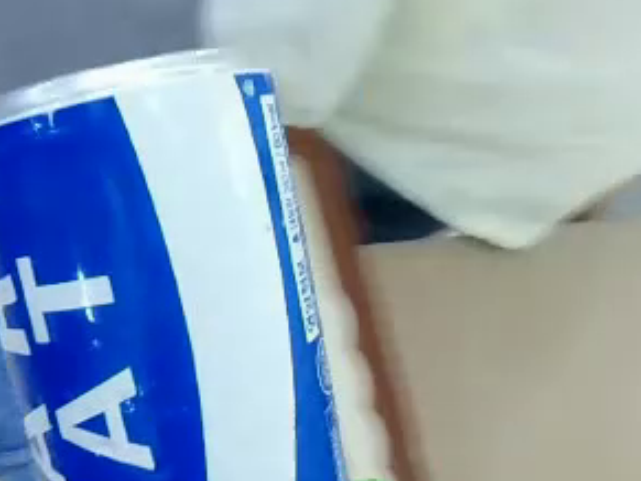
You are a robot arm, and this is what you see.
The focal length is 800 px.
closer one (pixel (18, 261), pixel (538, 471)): pixel (18, 261)
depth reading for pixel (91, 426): 4.0in
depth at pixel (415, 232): 25.7in
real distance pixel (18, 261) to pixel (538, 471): 23.8in
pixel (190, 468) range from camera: 4.0in
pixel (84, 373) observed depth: 3.9in
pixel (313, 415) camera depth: 4.4in
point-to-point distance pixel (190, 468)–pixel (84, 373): 0.7in
